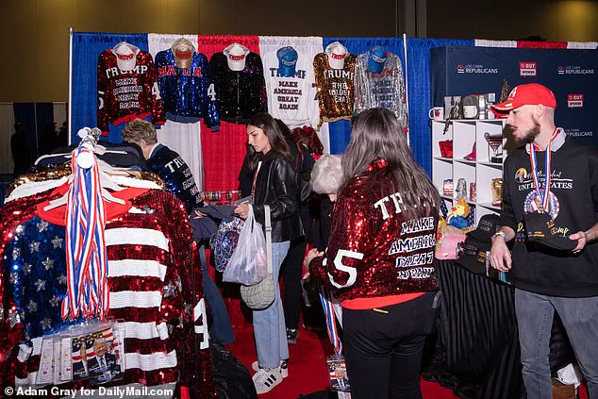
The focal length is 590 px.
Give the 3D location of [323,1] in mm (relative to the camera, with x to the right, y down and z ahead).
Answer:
(515, -4082, 12203)

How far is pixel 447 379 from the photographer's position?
3.77m

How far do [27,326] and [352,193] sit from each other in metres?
1.28

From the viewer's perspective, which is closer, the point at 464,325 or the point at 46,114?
the point at 464,325

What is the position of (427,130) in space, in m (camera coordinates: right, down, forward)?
(1.44, -0.77, 6.63)

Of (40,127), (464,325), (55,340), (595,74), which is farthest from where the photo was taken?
(40,127)

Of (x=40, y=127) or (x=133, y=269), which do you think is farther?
(x=40, y=127)

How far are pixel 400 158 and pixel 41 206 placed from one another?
1349 millimetres

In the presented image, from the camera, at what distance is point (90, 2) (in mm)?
11219

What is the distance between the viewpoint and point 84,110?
5.76 m

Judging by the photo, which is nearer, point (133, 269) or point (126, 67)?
point (133, 269)

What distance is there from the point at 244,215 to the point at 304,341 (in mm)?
1609

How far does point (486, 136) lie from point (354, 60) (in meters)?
1.79

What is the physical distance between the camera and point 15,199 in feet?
7.06

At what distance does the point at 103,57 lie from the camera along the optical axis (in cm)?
567

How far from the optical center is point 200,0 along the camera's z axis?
11.7 meters

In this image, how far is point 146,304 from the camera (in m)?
2.29

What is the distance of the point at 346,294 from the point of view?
2.27 metres

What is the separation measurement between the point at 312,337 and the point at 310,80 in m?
2.78

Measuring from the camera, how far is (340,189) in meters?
2.32

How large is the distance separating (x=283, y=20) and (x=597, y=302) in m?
10.5

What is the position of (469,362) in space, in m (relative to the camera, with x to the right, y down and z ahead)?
(1.03, 0.99, 3.59)

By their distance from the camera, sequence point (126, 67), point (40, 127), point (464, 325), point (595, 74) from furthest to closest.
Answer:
point (40, 127) > point (595, 74) > point (126, 67) > point (464, 325)
